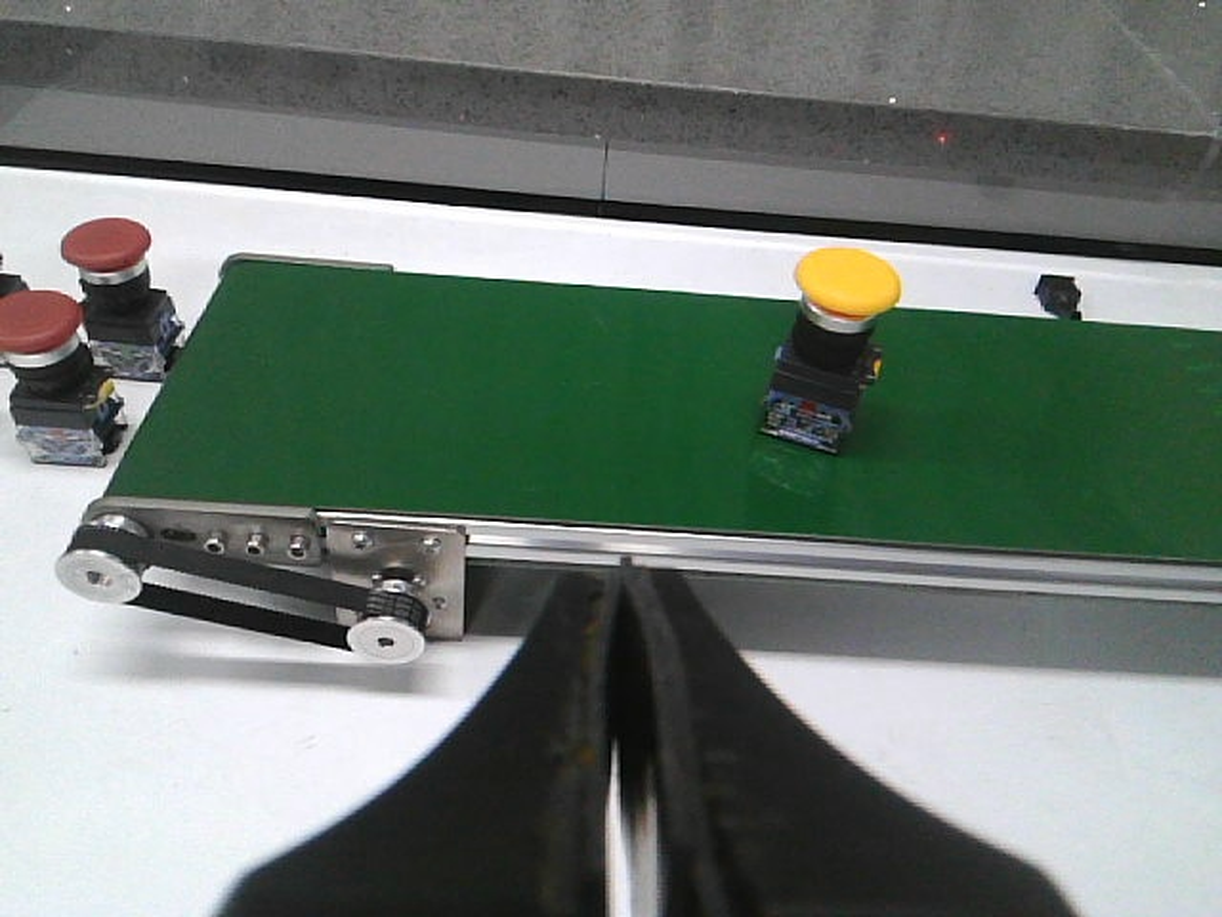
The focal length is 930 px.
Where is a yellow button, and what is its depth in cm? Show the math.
Position in the image: (846, 281)
Opposite edges: (799, 283), (900, 283)
Apparent size = 900 - 799 = 101 px
True size ≈ 3.6 cm
Depth = focal length * true size / apparent size = 930 * 3.6 / 101 = 33.1 cm
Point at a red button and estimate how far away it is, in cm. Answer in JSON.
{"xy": [111, 243], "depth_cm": 43.1}
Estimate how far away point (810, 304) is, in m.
0.337
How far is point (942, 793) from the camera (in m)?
0.350
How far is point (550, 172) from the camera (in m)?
0.611
